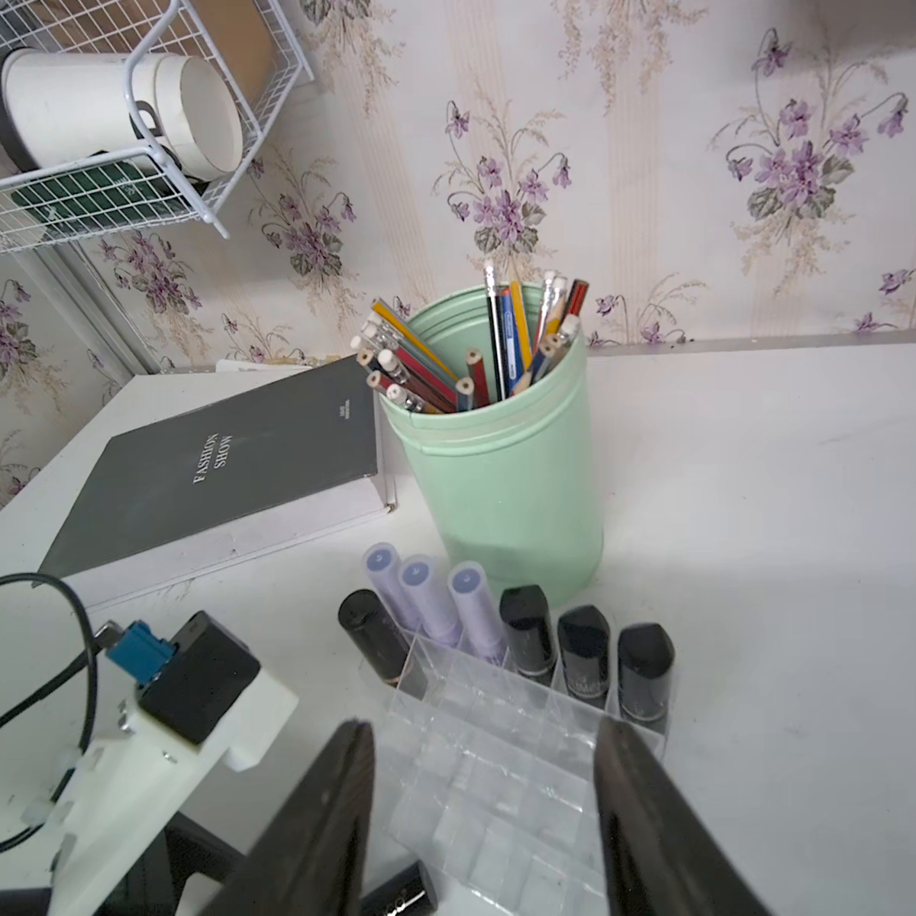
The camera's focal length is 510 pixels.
After exchanging the positions of the grey book and the mint-green cup, would the camera see the mint-green cup as the more distant of the two?
Answer: Yes.
Were the two exactly the same model, which would appear bigger in this gripper's view, the mint-green cup or the grey book?
Answer: The mint-green cup.
Someone sees this photo directly on a screen. Which half, right or left, should they look at to find the part of the organizer at (x=127, y=188)?
Answer: Left.
To crop away whatever lies beyond the grey book, on the side opposite the mint-green cup, which edge of the image would you trim, left or right?
Answer: Left.
If the mint-green cup were shoved sideways into the grey book, which side of the mint-green cup would take the hit, left or right, as the camera sees it?
Answer: Left.
Would a gripper starting at the right edge of the image have more or less risk of hitting the organizer at (x=127, y=188) than one at the left edge?
Answer: Less.
